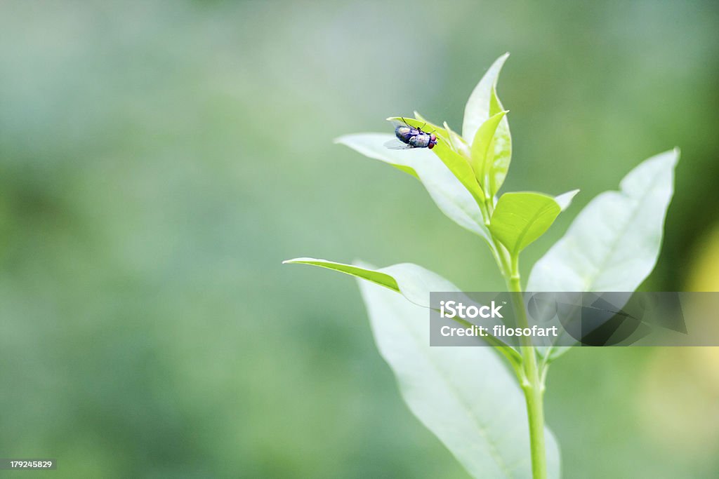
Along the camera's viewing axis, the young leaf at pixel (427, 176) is 15.8 cm out.
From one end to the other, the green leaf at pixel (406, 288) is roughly 4.2 cm.
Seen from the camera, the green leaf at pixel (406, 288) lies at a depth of 13.6 cm.
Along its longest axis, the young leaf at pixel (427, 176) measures 3.3 cm.
